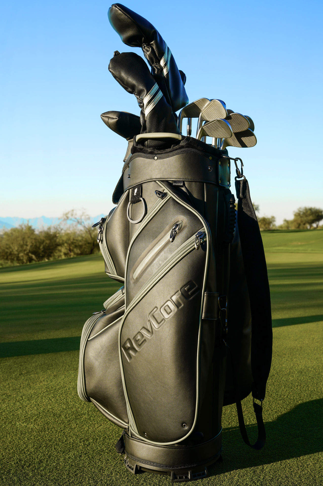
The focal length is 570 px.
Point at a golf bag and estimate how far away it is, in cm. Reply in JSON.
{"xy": [176, 283], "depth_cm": 139.8}
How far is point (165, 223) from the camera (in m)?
1.453
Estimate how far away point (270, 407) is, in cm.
188.7
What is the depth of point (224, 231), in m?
1.516
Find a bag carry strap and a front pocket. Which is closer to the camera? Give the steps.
Bag carry strap: at (257, 305), depth ≈ 158.9 cm
Front pocket: at (165, 346), depth ≈ 138.9 cm
Compare the depths: 138.9 < 158.9
Closer: front pocket
